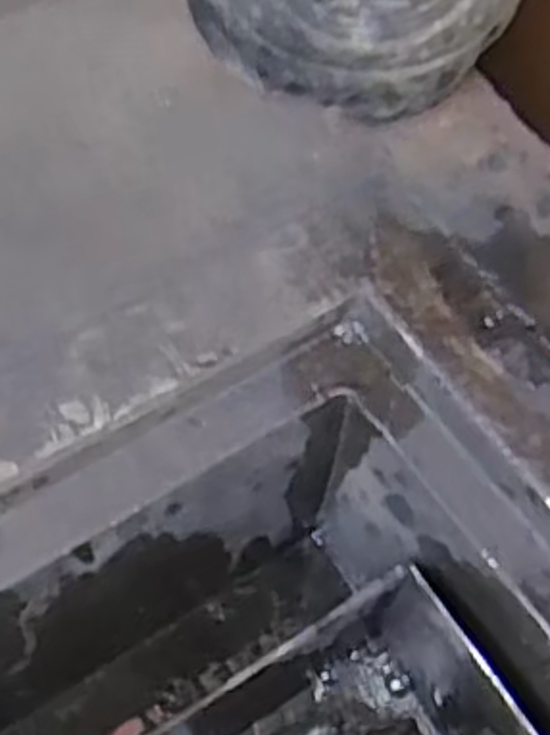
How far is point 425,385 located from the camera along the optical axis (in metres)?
0.520

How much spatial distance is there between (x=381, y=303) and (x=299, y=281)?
0.040 meters

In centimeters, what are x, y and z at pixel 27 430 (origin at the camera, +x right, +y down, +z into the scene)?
(-10.6, 2.7, 47.7)

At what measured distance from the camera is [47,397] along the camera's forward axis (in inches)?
19.15

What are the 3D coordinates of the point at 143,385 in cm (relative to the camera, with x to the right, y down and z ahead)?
(-5.8, 0.8, 49.3)

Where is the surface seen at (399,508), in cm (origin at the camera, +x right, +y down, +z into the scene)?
(6.2, 7.0, 55.8)

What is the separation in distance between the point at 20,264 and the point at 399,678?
310 millimetres

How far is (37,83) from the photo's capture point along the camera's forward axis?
22.19 inches

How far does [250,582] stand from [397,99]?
11.42 inches

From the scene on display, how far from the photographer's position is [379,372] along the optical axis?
53.0 cm

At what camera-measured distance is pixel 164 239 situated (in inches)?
20.88

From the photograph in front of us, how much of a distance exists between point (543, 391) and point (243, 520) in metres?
0.168

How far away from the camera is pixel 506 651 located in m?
0.531

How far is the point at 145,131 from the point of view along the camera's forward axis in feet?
1.831

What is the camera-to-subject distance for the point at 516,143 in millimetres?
570

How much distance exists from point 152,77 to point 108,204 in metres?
0.080

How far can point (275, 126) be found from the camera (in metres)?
0.565

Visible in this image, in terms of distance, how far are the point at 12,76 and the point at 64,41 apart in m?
0.035
